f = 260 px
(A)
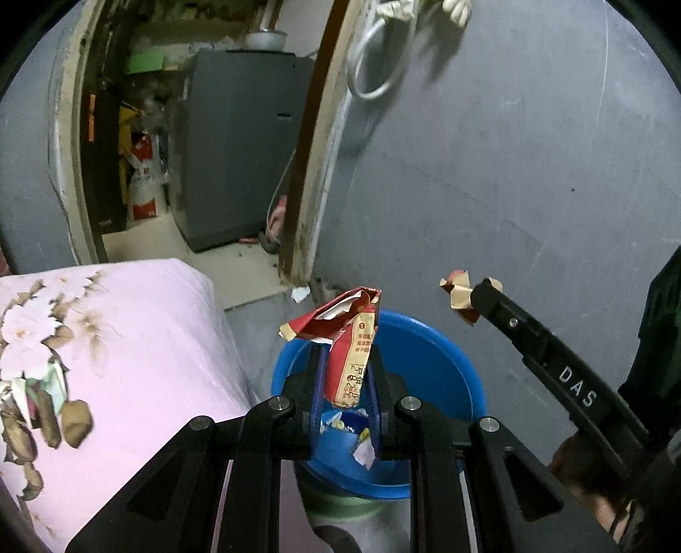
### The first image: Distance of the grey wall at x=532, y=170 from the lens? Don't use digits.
three hundred ninety-three millimetres

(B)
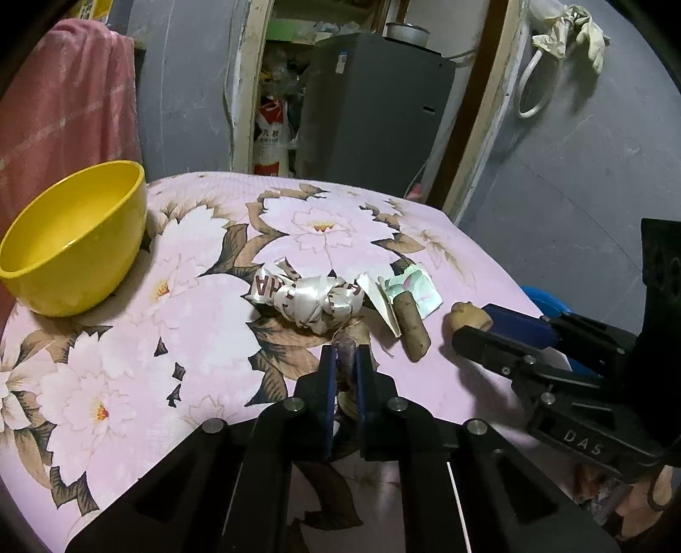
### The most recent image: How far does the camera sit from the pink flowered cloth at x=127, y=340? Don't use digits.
one hundred twelve millimetres

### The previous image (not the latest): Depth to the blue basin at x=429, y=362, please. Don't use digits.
three hundred seventy millimetres

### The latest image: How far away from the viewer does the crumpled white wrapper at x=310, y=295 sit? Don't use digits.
one hundred twenty-seven millimetres

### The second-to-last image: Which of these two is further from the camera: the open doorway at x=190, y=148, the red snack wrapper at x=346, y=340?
the open doorway

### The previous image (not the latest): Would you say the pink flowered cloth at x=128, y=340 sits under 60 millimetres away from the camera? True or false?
false

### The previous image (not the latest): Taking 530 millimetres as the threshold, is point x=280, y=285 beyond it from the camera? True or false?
true

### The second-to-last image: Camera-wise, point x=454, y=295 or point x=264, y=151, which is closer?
point x=454, y=295

